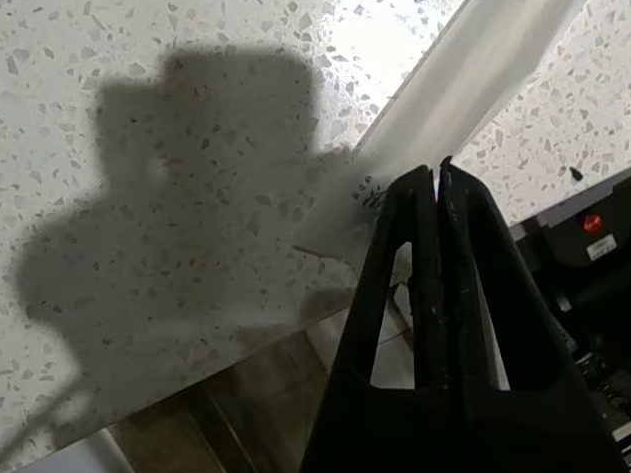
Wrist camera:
Compute the depth of the spot at x=560, y=70 in camera coordinates. (in mm) Just the number. 222
Find the depth of the spot at x=309, y=240. (in mm) Just the number. 227
Determine the distance from the spot at x=22, y=6 to the spot at x=172, y=13. (in mm) Just the number. 47
